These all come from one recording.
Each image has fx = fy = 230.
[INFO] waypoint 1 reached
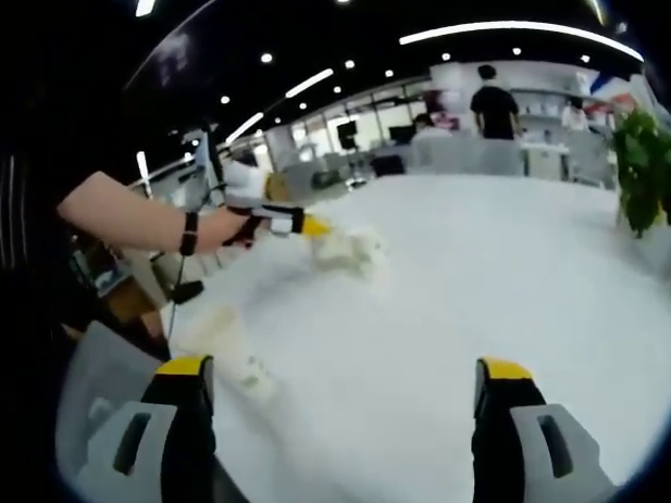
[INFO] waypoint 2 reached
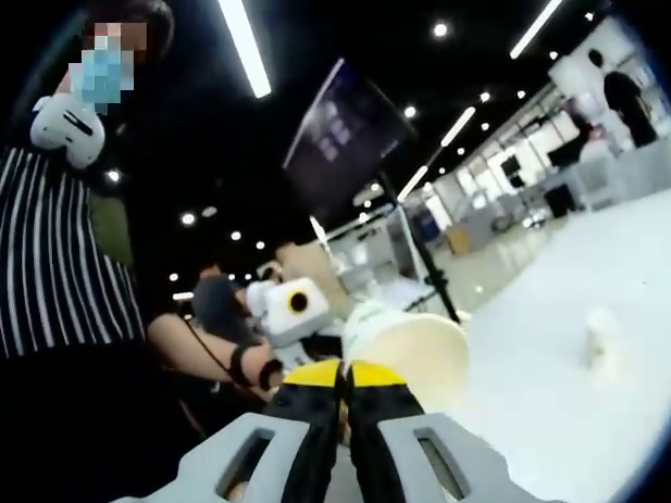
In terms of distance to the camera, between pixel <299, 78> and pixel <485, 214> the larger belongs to pixel <485, 214>.
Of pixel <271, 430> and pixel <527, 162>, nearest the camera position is pixel <271, 430>.
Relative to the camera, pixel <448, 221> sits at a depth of 557 centimeters.
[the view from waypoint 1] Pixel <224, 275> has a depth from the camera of 60 centimeters.
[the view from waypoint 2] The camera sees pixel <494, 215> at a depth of 458 centimeters.
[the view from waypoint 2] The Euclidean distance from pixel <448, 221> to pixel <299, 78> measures 512 centimeters.
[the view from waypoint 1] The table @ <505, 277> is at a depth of 29 centimeters.
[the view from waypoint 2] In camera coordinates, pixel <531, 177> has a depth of 390 centimeters.
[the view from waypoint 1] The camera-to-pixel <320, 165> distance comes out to 564 centimeters.
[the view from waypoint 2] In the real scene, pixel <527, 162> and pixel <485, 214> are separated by 192 centimeters, point to point.
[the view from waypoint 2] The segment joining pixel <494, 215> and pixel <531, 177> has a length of 150 centimeters.
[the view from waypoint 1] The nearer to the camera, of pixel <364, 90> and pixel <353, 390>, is pixel <353, 390>.
